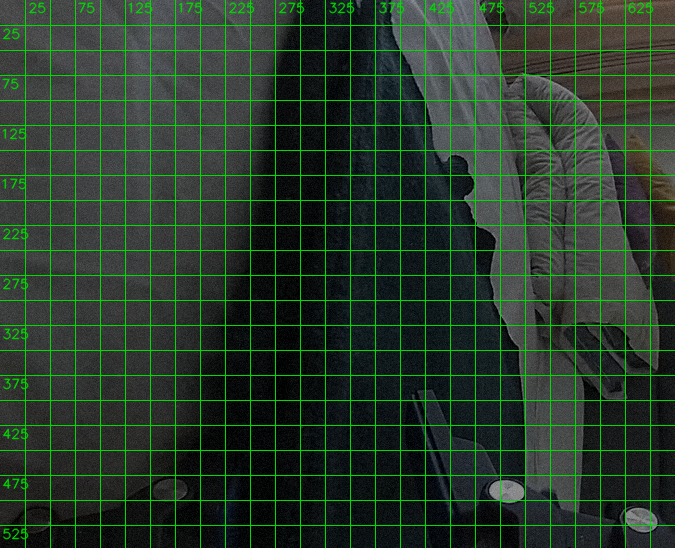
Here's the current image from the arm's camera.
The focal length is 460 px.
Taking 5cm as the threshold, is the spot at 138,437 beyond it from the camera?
Yep
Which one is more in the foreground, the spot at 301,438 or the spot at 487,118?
The spot at 301,438
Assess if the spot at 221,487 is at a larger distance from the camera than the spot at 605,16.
Nope
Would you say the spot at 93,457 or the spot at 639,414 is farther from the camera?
The spot at 639,414
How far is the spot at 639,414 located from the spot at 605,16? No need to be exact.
188cm
